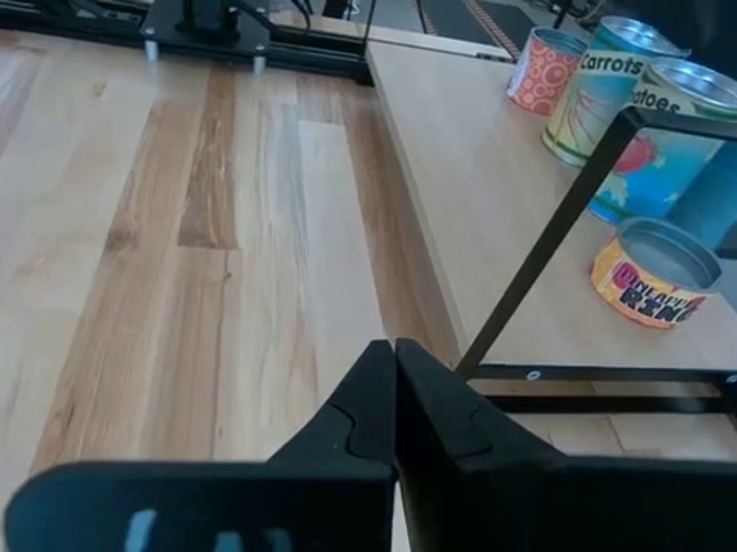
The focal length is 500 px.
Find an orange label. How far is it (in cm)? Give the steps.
Position in the image: (642, 296)
Opposite edges: (627, 317), (652, 276)
Apparent span = √((652 − 627)² + (317 − 276)²) = 48 px
Actual span ≈ 2.9 cm
Distance from the camera = focal length × actual span ÷ apparent span = 500 × 2.9 ÷ 48 = 30.2 cm
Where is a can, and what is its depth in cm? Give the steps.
Position in the image: (656, 267)
Opposite edges: (626, 315), (686, 233)
Apparent span = √((686 − 626)² + (315 − 233)²) = 102 px
Actual span ≈ 6.2 cm
Distance from the camera = focal length × actual span ÷ apparent span = 500 × 6.2 ÷ 102 = 30.4 cm
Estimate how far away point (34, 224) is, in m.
0.314
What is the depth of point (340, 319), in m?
0.310
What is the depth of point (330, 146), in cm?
44.9
